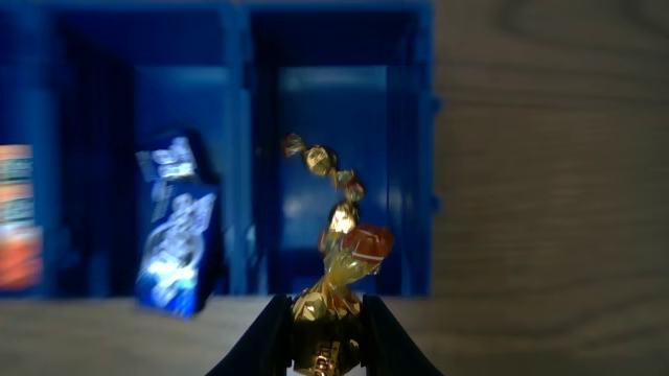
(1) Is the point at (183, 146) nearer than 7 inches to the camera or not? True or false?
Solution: False
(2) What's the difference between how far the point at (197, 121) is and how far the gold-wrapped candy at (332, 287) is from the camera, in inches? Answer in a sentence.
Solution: From the viewpoint, the point at (197, 121) is farther than the gold-wrapped candy at (332, 287) by approximately 6.6 inches.
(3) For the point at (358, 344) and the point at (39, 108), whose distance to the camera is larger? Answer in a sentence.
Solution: Looking at the point at (358, 344) and the point at (39, 108), the one further back is the point at (39, 108).
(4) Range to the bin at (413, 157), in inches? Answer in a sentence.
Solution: The estimated depth of the bin at (413, 157) from the camera is 7.3 inches.
